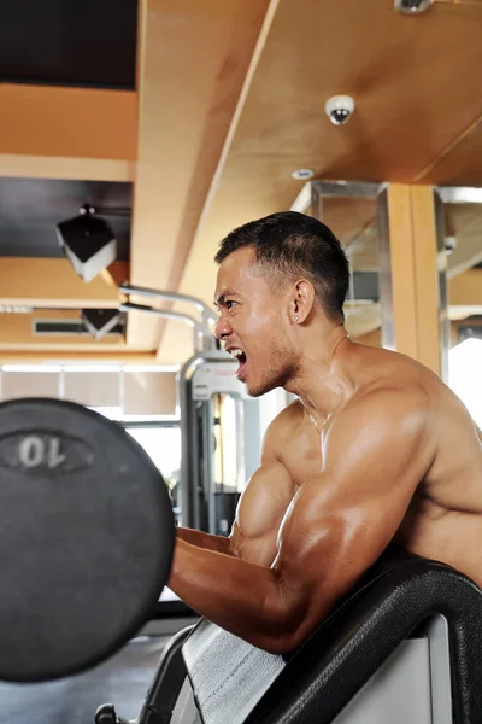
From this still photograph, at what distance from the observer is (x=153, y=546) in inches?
20.6

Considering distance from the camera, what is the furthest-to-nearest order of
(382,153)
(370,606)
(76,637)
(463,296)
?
(463,296)
(382,153)
(370,606)
(76,637)

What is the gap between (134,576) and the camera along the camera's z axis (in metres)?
0.52

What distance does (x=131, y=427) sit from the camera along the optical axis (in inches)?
286

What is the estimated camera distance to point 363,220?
11.8ft

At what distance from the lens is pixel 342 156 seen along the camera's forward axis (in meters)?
3.11

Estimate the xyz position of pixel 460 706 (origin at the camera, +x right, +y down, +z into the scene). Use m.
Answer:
(0.23, 0.36, 0.77)

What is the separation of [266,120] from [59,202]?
2675mm

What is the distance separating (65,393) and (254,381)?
28.6 ft

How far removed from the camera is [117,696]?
267 cm

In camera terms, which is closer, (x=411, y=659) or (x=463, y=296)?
(x=411, y=659)

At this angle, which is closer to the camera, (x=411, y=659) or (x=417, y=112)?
(x=411, y=659)

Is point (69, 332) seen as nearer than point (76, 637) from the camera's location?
No

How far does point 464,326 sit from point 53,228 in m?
3.31

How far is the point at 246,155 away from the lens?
10.2 ft

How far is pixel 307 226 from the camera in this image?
123 cm

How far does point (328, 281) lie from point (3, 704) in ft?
7.19

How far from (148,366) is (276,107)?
7360 mm

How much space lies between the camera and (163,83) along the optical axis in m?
2.83

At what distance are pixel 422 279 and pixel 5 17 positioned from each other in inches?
81.0

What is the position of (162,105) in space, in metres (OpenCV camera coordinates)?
(-0.32, -1.04, 3.00)

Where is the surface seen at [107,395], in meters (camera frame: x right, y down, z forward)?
(-1.75, 0.44, 9.71)

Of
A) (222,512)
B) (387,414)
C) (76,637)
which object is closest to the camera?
(76,637)
